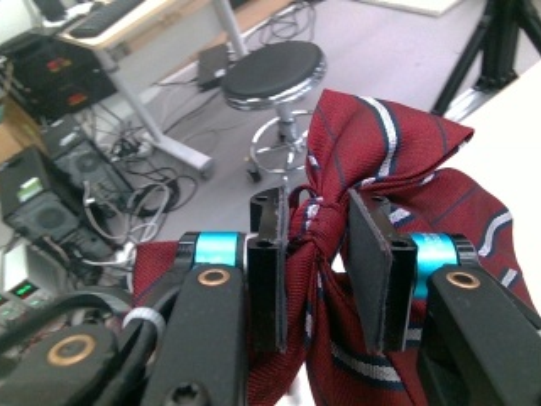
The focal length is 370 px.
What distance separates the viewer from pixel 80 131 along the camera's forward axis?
4.685 ft

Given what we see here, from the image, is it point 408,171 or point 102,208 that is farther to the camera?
point 102,208

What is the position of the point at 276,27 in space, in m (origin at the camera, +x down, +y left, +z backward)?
(-1.156, -0.040, -2.403)

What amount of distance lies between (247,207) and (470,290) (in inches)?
50.85

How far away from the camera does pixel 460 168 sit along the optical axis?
1.124ft

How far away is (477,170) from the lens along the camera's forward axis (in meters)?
0.333

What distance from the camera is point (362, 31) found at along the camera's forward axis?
1.979 metres

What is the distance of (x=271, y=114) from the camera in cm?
171.3

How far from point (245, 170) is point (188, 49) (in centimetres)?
71.0

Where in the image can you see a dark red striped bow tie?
(379,170)

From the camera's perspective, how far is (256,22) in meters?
2.580

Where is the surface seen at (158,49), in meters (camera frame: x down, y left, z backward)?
(-0.685, 0.502, -1.640)

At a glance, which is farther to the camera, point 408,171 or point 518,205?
point 518,205

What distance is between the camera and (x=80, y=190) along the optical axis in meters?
1.408

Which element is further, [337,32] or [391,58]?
[337,32]

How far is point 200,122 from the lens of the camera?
1871 mm

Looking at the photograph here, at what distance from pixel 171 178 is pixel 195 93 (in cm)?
70.9

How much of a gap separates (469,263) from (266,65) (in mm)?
1106
